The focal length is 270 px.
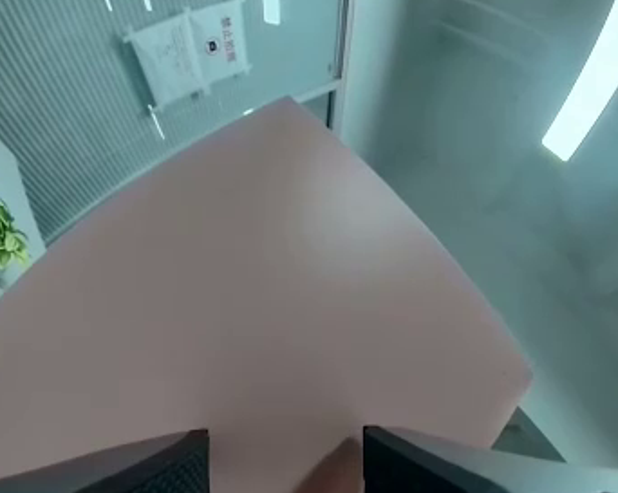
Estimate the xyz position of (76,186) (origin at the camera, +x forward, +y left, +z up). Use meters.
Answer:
(0.921, 0.944, 0.286)

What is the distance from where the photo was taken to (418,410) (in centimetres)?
9.0

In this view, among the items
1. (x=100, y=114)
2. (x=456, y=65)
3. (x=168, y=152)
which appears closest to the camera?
(x=100, y=114)

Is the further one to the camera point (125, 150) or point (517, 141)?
point (517, 141)

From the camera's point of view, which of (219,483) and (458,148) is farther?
(458,148)

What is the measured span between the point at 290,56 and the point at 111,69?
858 mm

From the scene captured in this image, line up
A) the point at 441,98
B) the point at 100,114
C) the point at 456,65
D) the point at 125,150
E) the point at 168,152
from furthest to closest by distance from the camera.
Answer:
the point at 441,98
the point at 456,65
the point at 168,152
the point at 125,150
the point at 100,114

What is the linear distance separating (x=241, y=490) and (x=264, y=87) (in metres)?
1.565

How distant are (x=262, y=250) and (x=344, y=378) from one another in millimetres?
59

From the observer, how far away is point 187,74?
0.995m

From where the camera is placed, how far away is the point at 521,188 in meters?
2.097

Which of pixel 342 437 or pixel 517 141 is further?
pixel 517 141

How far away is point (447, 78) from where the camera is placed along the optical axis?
6.463 feet

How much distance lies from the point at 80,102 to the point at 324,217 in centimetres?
115.5

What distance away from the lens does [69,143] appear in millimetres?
808

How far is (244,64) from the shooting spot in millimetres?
1155

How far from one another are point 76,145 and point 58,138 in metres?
0.078

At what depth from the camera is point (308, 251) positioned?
0.361 ft

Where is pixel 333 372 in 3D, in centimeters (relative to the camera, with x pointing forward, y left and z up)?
(9.3, -1.0, -4.6)

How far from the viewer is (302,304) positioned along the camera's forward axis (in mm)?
102

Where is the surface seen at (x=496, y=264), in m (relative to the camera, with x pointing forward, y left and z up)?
(2.337, -1.765, -0.115)

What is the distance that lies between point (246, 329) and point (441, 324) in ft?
0.262

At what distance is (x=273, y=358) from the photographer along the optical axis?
93mm
